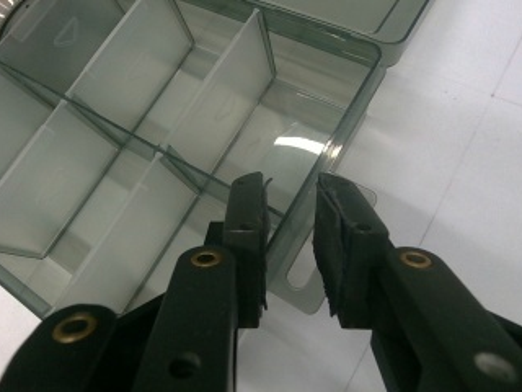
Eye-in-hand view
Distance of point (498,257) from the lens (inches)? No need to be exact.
approximately 5 inches
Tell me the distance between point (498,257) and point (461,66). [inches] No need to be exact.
approximately 3 inches
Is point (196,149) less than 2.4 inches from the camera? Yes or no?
no
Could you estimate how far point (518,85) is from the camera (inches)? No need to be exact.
approximately 6 inches
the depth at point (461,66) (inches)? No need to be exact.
approximately 6 inches
